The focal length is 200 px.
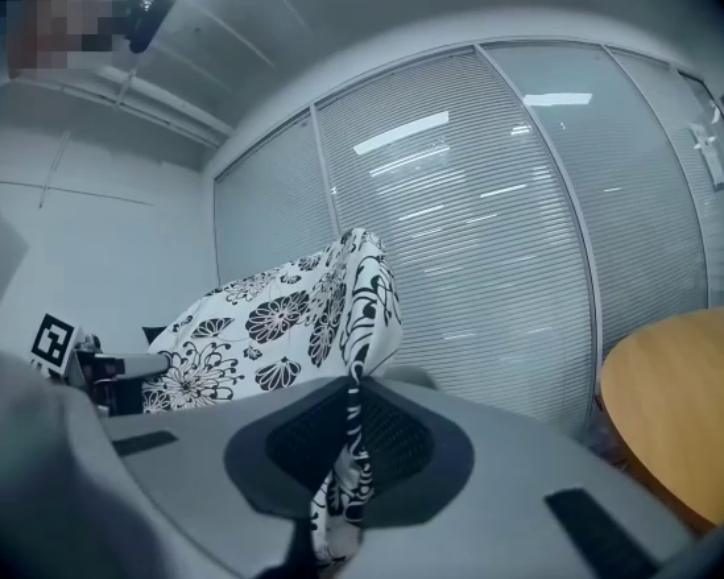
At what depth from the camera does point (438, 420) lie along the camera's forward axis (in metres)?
0.06

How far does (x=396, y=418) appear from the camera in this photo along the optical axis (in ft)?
0.23

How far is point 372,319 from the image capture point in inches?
4.44

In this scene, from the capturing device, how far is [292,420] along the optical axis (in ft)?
0.20

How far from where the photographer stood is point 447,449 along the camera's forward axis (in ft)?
0.15
